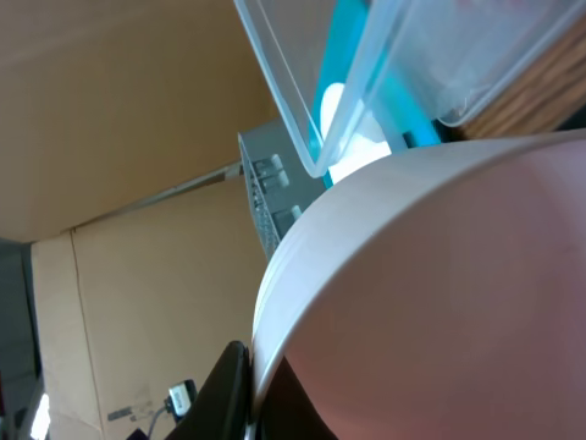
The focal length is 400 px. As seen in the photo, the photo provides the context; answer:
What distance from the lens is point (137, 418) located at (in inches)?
43.72

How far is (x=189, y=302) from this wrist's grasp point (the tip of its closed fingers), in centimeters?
116.8

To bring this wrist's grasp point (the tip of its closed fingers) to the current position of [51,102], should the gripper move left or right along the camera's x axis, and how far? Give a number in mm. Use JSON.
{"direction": "left", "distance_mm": 389}

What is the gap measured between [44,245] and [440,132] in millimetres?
1271

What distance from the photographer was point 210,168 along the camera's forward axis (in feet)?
3.552

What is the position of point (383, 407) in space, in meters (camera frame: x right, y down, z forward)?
(0.032, 0.067, 0.145)

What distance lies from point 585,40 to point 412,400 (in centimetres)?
16.4

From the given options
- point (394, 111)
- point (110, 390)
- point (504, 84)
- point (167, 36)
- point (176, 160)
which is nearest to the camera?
point (504, 84)

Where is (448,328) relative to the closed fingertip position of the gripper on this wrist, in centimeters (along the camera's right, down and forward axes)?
(6.4, 0.3, 5.0)

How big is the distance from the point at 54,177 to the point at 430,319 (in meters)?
0.893

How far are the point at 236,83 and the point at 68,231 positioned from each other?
0.794 metres

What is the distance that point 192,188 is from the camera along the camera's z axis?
1.275 metres

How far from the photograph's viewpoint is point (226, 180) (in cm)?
129.9

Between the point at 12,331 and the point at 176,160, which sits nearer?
the point at 176,160

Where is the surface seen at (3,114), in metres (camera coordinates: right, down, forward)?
(-0.469, -0.171, 0.591)

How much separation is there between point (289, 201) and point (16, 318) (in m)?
2.892

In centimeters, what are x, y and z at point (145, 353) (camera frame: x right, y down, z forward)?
(-44.2, 40.2, 115.0)

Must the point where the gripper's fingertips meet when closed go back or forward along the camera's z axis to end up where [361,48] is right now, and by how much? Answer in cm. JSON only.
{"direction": "forward", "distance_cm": 3.7}

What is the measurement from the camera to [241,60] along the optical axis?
0.716m

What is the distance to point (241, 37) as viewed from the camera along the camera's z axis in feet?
2.164

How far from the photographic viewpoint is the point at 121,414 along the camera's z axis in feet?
3.627

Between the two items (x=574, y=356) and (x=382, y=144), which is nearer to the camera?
(x=574, y=356)

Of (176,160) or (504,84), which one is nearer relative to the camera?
(504,84)

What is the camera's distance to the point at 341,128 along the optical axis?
0.186 meters

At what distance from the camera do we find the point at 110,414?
110.1 cm

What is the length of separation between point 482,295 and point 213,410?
0.111m

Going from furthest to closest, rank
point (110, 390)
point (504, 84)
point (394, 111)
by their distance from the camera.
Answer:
point (110, 390) > point (394, 111) > point (504, 84)
